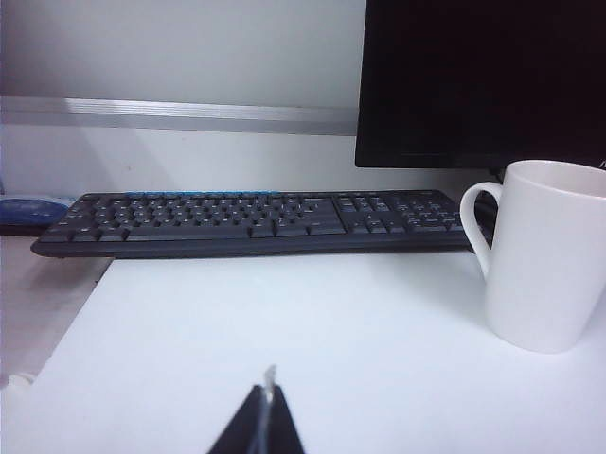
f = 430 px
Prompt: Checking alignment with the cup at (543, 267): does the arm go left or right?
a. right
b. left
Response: a

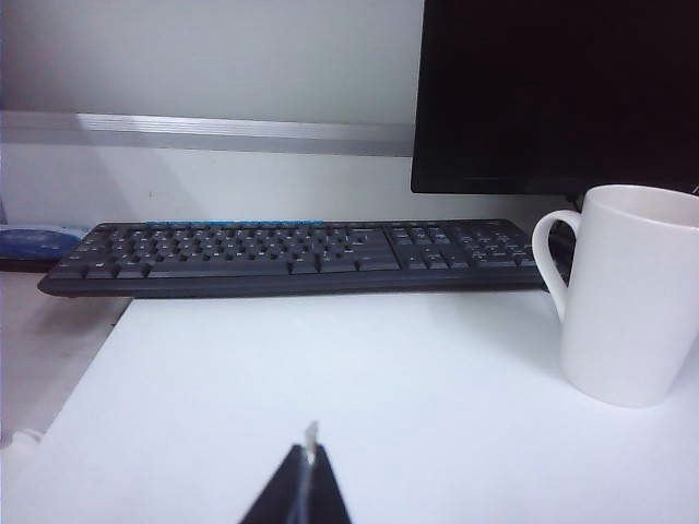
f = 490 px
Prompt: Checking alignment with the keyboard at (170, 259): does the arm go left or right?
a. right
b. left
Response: b

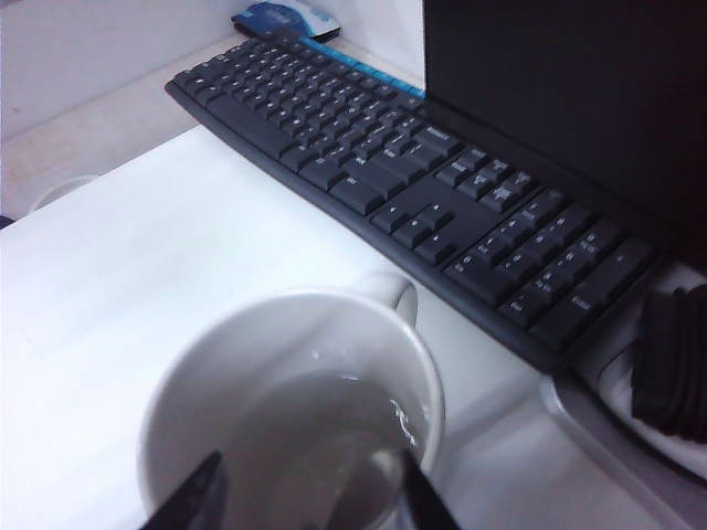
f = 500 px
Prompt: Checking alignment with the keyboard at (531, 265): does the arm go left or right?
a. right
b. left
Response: a

